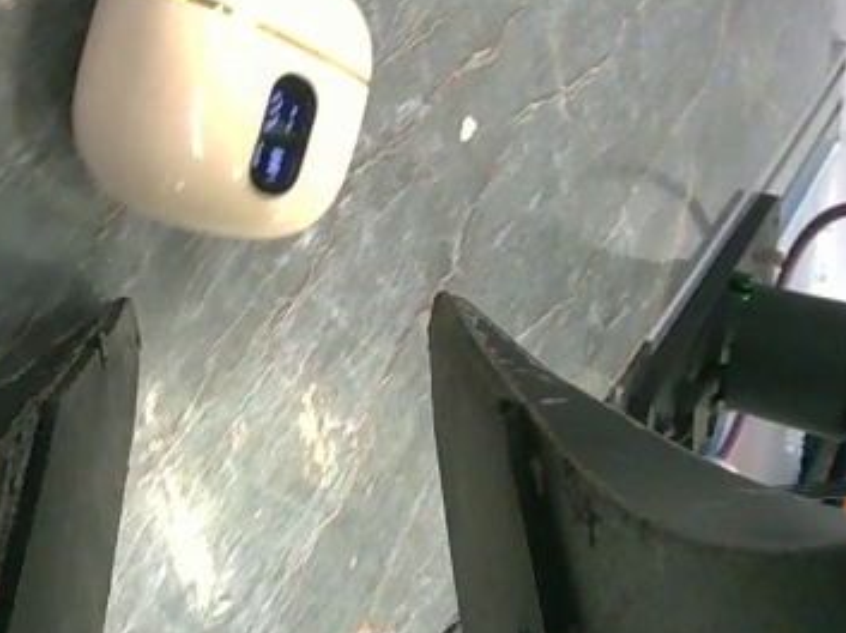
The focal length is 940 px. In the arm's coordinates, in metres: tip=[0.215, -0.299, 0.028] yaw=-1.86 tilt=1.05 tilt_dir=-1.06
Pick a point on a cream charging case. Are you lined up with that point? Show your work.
Cream charging case: at (224, 70)
Where the gripper would land if it went straight down: (182, 295)
Offset right in the image ~ -0.015 m (measured in the arm's xy plane; from this camera angle, the point appears right of the landing spot)
Offset up in the image ~ 0.041 m
Image right, in the arm's axes = (cos(yaw), sin(yaw)) = (cos(-1.86), sin(-1.86)) = (-0.285, -0.958)
Image up, in the arm's axes = (-sin(yaw), cos(yaw)) = (0.958, -0.285)
Move = offset right * image right + offset up * image up = -0.015 * (-0.285, -0.958) + 0.041 * (0.958, -0.285) = (0.044, 0.003) m
Target = tip + move = (0.215, -0.299) + (0.044, 0.003) = (0.259, -0.296) m
Distance to move = sqrt(0.044**2 + 0.003**2) = 0.044 m
Lined up (within 0.02 m)? 0.044 >= 0.02, so no
